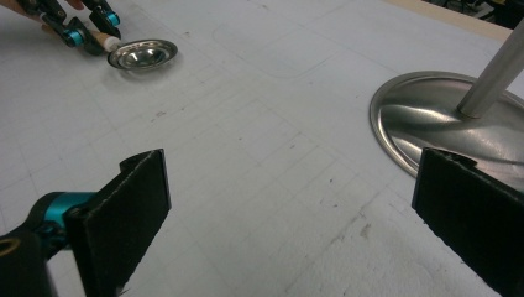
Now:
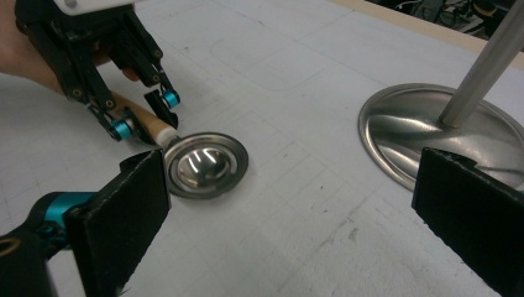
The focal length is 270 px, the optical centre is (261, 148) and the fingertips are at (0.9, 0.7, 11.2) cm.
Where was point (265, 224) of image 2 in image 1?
[271, 219]
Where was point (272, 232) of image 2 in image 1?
[279, 227]
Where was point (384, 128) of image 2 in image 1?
[398, 118]
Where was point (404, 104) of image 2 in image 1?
[419, 93]
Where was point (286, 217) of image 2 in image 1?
[293, 211]
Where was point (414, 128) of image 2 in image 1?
[430, 118]
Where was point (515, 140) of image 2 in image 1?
out of view
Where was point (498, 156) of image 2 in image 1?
[521, 149]
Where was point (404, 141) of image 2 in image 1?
[419, 132]
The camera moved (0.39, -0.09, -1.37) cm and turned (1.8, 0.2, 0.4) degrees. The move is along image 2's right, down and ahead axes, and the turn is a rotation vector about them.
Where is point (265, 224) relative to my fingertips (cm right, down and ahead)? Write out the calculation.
In image 1: (271, 219)
Lens distortion: small
With the camera's turn undone = (271, 219) rotated by (-1.8, -0.2, -0.4) degrees = (271, 228)
Shift in x = 271 − 265 = 6 px, too small to triangulate
Depth ≈ 19.6 cm
Right of the camera = (x − centre x) × depth ÷ focal length = (265 − 261) × 19.6 ÷ 270 = 0.3 cm
Down from the camera = (y − centre y) × depth ÷ focal length = (224 − 148) × 19.6 ÷ 270 = 5.5 cm
From the fingertips = (right, down, depth) − fingertips = (0.3, 5.5, 19.6) − (0.9, 0.7, 11.2) = (-0.6, 4.8, 8.4) cm
Between the fingers? no
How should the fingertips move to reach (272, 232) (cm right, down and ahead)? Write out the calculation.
In image 1: (279, 227)
Lens distortion: small
With the camera's turn undone = (279, 227) rotated by (-1.8, -0.2, -0.4) degrees = (279, 236)
Shift in x = 279 − 272 = 7 px, too small to triangulate
Depth ≈ 19.2 cm
Right of the camera = (x − centre x) × depth ÷ focal length = (272 − 261) × 19.2 ÷ 270 = 0.8 cm
Down from the camera = (y − centre y) × depth ÷ focal length = (232 − 148) × 19.2 ÷ 270 = 6.0 cm
From the fingertips = (right, down, depth) − fingertips = (0.8, 6.0, 19.2) − (0.9, 0.7, 11.2) = (-0.1, 5.3, 8.0) cm
Between the fingers? no
